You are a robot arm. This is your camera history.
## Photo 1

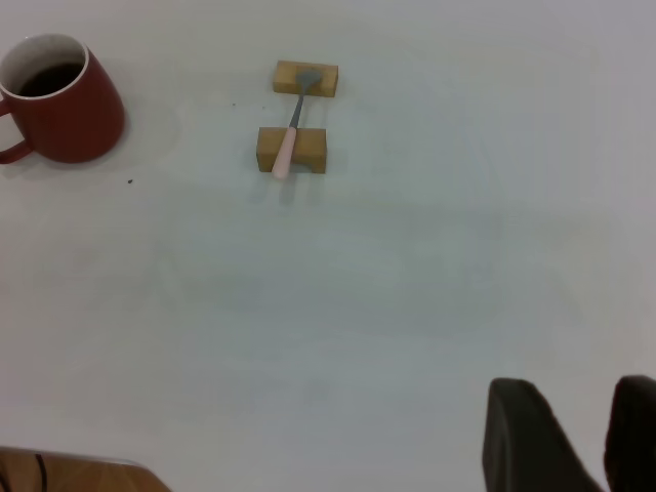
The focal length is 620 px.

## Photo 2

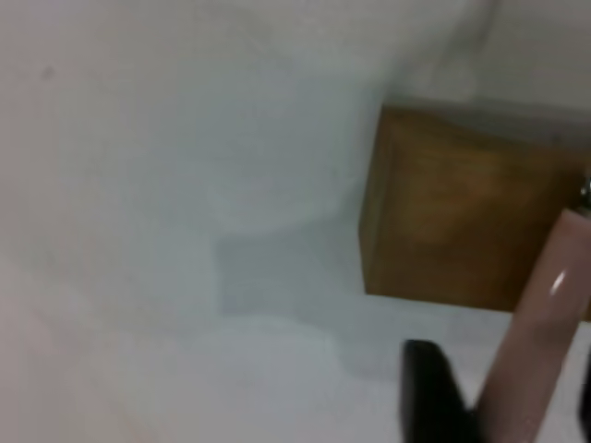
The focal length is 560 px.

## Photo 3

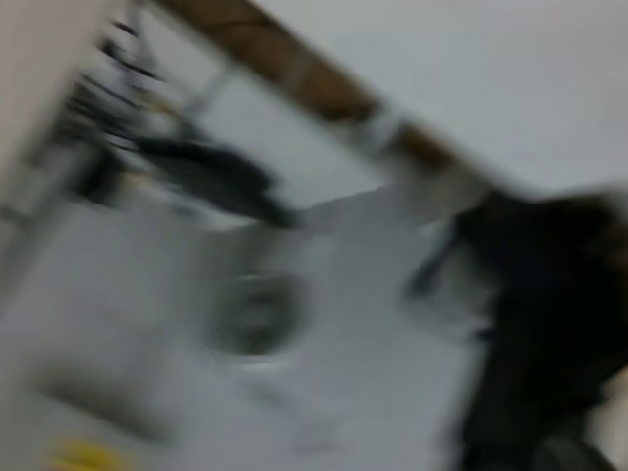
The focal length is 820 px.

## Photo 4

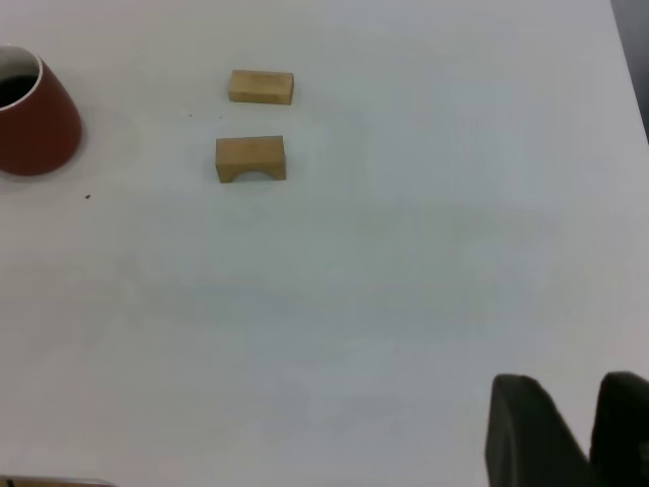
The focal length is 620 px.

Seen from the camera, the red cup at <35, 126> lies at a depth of 20.4 inches.
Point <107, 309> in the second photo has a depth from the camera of 6.2 inches.
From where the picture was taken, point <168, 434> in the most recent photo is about 17.9 inches away.
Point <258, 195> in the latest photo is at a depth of 22.1 inches.
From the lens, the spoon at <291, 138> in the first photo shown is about 21.5 inches away.
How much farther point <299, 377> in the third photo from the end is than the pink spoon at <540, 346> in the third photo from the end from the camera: 2.5 inches.
